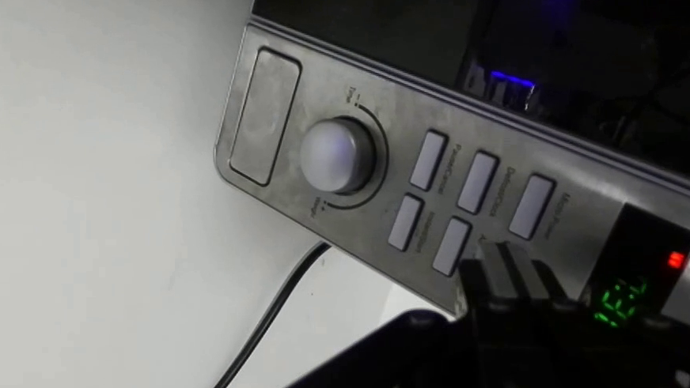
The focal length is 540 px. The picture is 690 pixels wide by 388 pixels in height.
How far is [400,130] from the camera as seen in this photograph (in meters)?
0.213

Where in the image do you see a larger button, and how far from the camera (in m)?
(531,205), 0.185 m

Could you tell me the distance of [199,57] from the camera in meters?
0.260

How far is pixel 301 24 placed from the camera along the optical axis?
238 mm

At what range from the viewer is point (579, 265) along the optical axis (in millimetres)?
177

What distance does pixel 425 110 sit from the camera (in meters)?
0.207

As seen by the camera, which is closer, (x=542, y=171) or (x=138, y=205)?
(x=542, y=171)

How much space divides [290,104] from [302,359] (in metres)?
0.293

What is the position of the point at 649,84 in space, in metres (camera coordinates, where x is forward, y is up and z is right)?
(0.163, 0.034, 0.095)

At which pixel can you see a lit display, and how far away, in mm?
[641, 262], 166 mm

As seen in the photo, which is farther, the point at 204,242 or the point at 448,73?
the point at 204,242

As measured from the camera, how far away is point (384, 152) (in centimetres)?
21.8

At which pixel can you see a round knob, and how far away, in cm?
(335, 156), 21.8 cm

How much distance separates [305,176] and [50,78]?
100 millimetres

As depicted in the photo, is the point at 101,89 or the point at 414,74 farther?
the point at 101,89

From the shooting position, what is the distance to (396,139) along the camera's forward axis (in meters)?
0.214

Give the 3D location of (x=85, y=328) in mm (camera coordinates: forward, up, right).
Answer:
(276, -66, -126)

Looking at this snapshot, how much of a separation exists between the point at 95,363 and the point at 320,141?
0.576 feet

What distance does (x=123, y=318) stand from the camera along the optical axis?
11.53 inches

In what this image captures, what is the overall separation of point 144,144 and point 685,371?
23.0 cm
